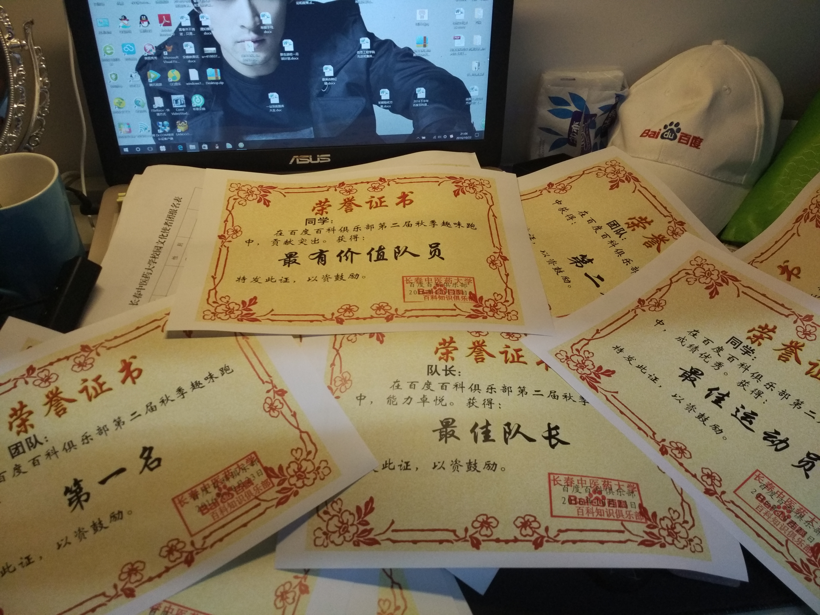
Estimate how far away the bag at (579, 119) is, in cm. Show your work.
Opposite edges: (537, 96), (626, 96)
Actual size ~ 9.2 cm
Size in pixels = 626 - 537 = 89 px
Focal length ~ 710 px
Depth = focal length * actual size / size in pixels = 710 * 9.2 / 89 = 73.4 cm
